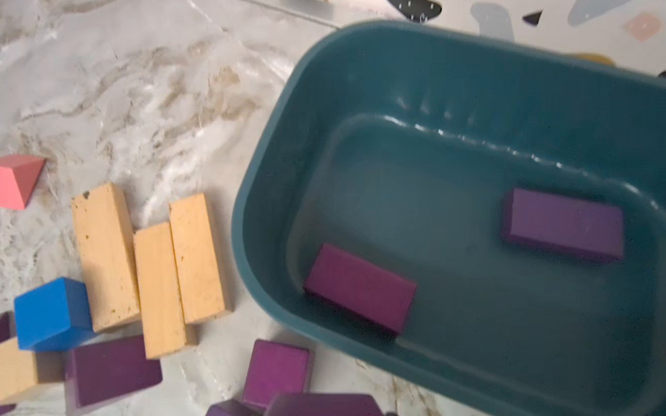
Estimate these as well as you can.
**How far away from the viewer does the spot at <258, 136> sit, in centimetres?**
25.5 centimetres

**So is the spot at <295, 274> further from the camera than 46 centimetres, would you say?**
no

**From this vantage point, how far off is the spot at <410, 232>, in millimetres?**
217 millimetres

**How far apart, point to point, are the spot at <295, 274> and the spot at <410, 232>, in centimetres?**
7.5 centimetres

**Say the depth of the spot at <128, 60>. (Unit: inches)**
11.4 inches

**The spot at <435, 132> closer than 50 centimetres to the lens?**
yes

